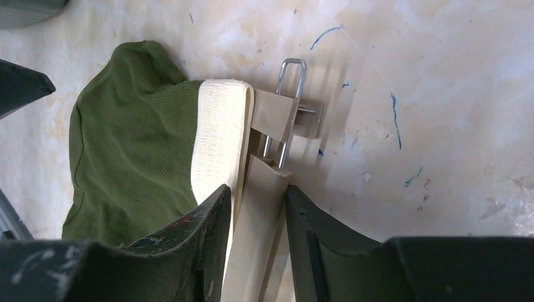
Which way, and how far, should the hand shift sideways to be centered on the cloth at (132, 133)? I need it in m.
Around 0.109 m to the left.
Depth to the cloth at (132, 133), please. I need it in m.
Around 0.228 m.
